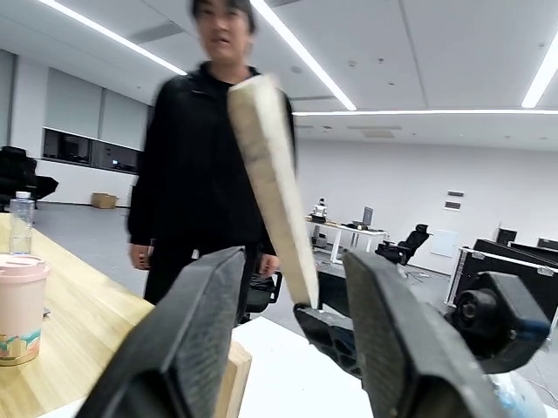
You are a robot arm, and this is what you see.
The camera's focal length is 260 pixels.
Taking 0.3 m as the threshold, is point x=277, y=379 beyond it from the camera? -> yes
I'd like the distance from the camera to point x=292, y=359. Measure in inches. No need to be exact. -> 24 in
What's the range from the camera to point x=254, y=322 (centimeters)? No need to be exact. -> 74 cm
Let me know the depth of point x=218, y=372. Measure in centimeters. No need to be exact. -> 7 cm
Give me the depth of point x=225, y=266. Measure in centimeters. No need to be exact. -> 8 cm
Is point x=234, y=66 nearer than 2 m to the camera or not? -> yes
